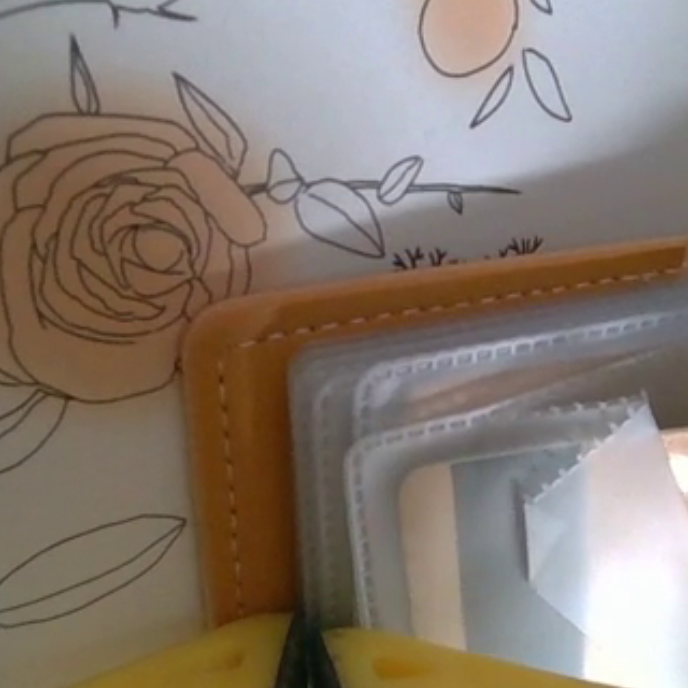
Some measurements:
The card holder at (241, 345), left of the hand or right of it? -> left
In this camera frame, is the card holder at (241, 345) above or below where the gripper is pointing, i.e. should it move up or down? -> up
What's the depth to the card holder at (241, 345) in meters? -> about 0.08 metres
